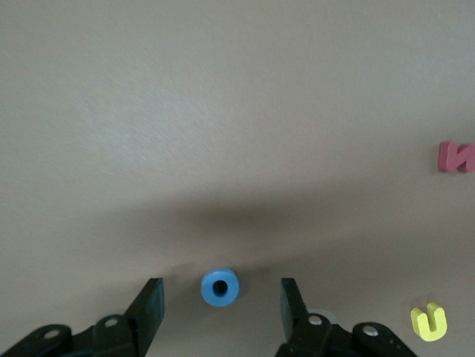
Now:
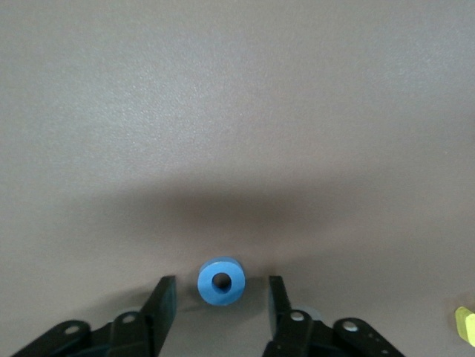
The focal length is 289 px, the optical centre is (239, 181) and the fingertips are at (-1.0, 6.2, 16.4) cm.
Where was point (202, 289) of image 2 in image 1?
[204, 293]
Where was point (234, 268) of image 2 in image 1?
[230, 276]
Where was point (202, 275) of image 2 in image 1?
[204, 282]
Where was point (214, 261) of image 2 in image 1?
[214, 271]
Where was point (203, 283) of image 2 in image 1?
[205, 288]
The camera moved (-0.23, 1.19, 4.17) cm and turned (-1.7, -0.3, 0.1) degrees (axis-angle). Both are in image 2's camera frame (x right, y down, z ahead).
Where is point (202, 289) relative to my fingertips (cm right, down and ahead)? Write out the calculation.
Match in image 1: (204, 293)
Lens distortion: small
Without the rotation = (204, 293) rotated by (1.7, 0.3, -0.1) degrees = (206, 283)
Shift in y = 283 - 289 = -6 px, too small to triangulate
Estimated depth ≈ 15.0 cm
Right of the camera = (x - centre x) × depth / focal length = (202 - 239) × 15.0 / 289 = -1.9 cm
Down from the camera = (y - centre y) × depth / focal length = (289 - 181) × 15.0 / 289 = 5.6 cm
Offset = (right, down, depth) - fingertips = (-1.9, 5.6, 15.0) - (-1.0, 6.2, 16.4) = (-0.9, -0.6, -1.4) cm
Would the fingertips close on that exact spot? yes
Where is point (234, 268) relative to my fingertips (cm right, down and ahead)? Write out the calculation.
Match in image 1: (230, 276)
Lens distortion: small
Without the rotation = (230, 276) rotated by (1.7, 0.3, -0.1) degrees = (232, 267)
Shift in x = 232 - 234 = -2 px, too small to triangulate
Estimated depth ≈ 15.2 cm
Right of the camera = (x - centre x) × depth / focal length = (234 - 239) × 15.2 / 289 = -0.3 cm
Down from the camera = (y - centre y) × depth / focal length = (268 - 181) × 15.2 / 289 = 4.6 cm
Offset = (right, down, depth) - fingertips = (-0.3, 4.6, 15.2) - (-1.0, 6.2, 16.4) = (0.7, -1.6, -1.2) cm
Would the fingertips close on that exact spot? maybe
